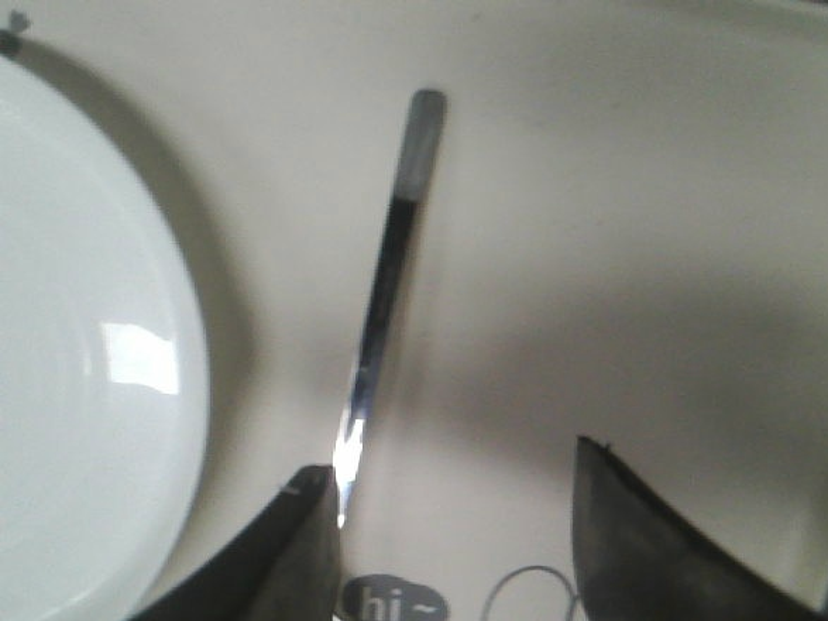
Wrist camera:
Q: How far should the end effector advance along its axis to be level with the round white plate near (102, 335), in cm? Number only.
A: 7.7
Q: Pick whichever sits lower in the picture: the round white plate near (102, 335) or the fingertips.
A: the fingertips
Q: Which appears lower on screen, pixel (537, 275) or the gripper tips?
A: the gripper tips
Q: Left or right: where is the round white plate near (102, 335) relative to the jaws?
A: left
